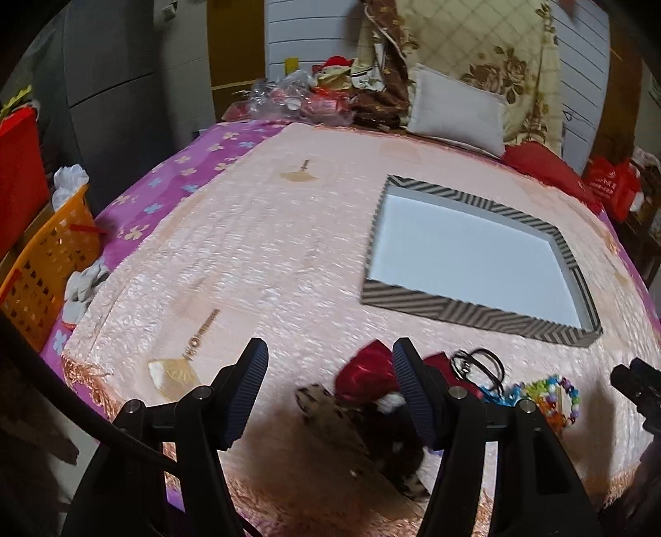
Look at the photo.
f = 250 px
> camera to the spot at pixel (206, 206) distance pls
About 36.4 cm from the camera.
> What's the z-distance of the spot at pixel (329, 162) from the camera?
Roughly 48.0 cm from the viewpoint.
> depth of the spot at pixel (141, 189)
Maybe 43.8 cm.
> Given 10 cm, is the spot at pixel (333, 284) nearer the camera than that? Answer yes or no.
no
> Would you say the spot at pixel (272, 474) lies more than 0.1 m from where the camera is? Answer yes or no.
yes
